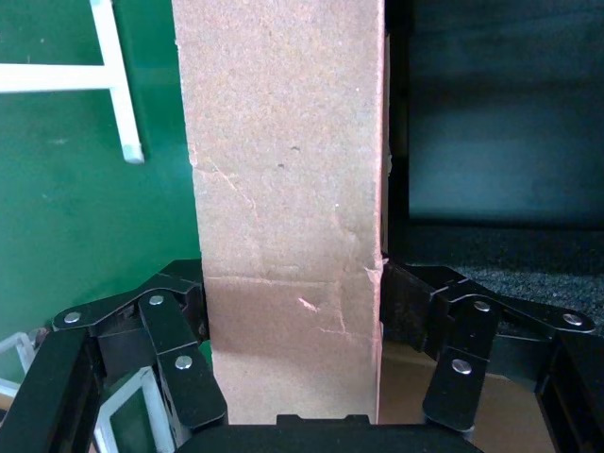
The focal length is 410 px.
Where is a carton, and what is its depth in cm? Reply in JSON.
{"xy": [287, 142], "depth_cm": 11.7}
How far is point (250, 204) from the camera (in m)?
0.12
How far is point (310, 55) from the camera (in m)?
0.11
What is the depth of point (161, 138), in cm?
127.1
